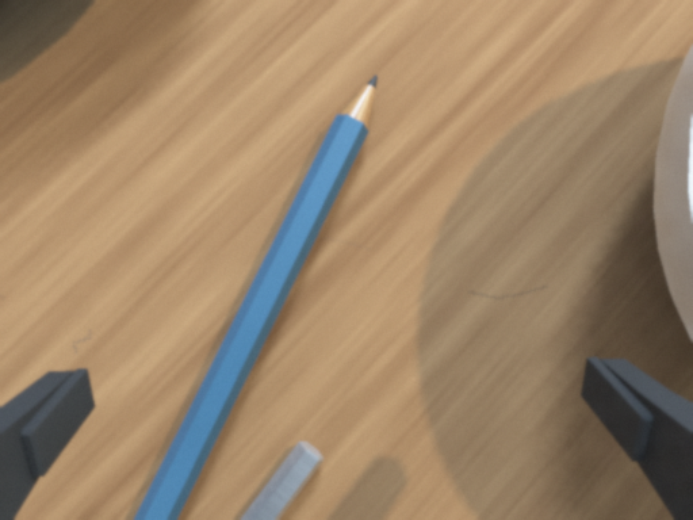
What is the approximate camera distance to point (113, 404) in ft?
0.39

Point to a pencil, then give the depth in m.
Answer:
(257, 312), 0.114 m

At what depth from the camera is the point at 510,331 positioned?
130mm

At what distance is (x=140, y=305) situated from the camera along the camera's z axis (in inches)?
4.68

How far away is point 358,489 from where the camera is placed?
12.4 cm

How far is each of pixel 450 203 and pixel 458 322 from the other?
0.03 meters

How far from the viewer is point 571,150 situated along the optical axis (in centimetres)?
13.4

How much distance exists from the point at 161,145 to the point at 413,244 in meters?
0.07

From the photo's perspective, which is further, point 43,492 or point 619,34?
point 619,34

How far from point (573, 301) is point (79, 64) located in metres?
0.13

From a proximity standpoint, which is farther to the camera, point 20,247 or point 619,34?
point 619,34

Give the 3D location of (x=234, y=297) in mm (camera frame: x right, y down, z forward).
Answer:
(-27, 9, 122)

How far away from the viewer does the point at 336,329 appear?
12.5cm

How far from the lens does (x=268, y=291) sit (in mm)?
115

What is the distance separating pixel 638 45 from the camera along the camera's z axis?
13.7cm

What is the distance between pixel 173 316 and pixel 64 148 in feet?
0.15

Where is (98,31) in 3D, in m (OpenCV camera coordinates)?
(-0.058, -0.053, 0.119)
